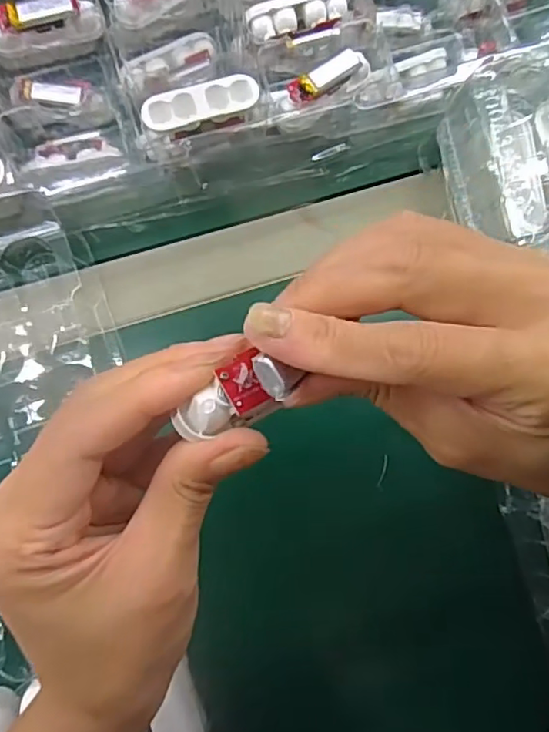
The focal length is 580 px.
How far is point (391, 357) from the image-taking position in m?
0.147

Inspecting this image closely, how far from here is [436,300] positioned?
0.154 metres

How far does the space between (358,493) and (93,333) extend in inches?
7.28

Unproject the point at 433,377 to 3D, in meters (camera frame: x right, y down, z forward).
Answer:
(0.040, 0.003, 0.145)

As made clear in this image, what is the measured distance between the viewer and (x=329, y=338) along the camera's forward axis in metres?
0.153

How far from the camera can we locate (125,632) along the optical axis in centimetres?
17.9

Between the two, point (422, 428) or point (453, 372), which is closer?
point (453, 372)

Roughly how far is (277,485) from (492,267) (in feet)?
0.741

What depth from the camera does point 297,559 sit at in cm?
34.7

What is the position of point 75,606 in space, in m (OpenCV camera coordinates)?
(-0.058, 0.071, 0.177)

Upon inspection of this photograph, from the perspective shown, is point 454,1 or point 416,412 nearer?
point 416,412

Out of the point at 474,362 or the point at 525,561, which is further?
the point at 525,561

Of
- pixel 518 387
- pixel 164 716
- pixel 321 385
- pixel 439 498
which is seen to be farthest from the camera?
pixel 439 498

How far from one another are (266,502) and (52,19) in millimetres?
294

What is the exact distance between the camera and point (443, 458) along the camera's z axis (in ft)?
0.583

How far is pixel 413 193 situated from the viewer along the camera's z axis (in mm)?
356

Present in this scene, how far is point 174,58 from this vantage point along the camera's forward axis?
0.354 metres

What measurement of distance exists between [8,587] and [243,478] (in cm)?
18.2

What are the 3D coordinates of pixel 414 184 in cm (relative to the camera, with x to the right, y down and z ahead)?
(8.8, -11.4, 35.8)

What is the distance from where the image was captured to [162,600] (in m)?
0.178

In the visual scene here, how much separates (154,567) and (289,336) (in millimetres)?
83

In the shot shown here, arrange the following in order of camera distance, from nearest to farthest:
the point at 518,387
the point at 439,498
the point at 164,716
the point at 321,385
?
the point at 518,387 < the point at 321,385 < the point at 164,716 < the point at 439,498

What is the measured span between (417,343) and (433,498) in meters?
0.228
